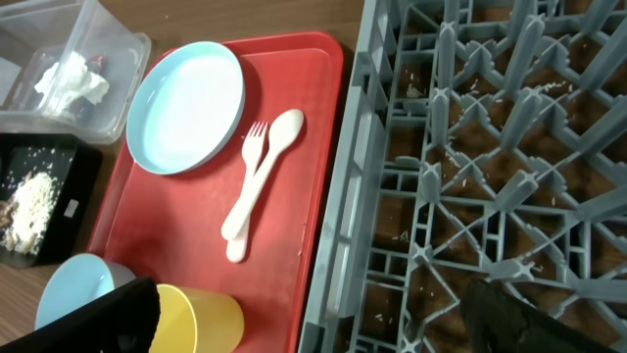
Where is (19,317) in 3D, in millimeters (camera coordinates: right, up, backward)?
(-392, -191, -425)

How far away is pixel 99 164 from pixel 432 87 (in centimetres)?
45.2

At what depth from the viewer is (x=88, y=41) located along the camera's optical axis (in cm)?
40.4

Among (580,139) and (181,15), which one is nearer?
(580,139)

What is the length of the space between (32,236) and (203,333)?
15.60 inches

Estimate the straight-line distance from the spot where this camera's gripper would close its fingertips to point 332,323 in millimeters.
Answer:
136

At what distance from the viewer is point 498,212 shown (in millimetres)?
246

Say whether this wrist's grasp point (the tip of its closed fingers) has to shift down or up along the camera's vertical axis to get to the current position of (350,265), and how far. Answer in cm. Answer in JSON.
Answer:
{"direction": "down", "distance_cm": 3.0}

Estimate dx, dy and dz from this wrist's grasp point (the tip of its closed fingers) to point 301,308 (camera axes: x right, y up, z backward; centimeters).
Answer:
(-0.8, -8.5, -19.1)

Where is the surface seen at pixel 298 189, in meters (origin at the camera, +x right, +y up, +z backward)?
(-0.012, -0.015, -0.327)

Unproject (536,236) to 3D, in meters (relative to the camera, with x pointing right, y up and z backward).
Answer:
(0.165, -0.045, -0.231)

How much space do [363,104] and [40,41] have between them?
64.3 cm

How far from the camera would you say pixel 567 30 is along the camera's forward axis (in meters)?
0.267

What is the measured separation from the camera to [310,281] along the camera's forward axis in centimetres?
29.5

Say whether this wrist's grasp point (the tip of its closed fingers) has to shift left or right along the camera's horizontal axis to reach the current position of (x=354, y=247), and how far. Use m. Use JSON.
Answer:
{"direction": "right", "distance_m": 0.032}

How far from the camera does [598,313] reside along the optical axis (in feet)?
0.704

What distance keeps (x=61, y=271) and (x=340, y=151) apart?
1.176 feet

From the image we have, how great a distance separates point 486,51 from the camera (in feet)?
0.874

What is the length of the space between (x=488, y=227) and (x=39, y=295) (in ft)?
1.792

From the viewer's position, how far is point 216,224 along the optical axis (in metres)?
0.352

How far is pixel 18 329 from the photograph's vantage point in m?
0.418

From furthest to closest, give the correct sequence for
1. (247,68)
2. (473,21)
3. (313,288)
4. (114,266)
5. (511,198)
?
(247,68) → (114,266) → (473,21) → (511,198) → (313,288)

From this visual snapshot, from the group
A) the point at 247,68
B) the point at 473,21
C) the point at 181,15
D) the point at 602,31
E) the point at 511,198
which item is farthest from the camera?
the point at 181,15

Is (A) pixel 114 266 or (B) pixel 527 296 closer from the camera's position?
(B) pixel 527 296

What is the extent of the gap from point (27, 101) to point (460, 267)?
0.742m

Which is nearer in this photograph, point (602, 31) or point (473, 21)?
point (602, 31)

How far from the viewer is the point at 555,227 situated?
0.764 ft
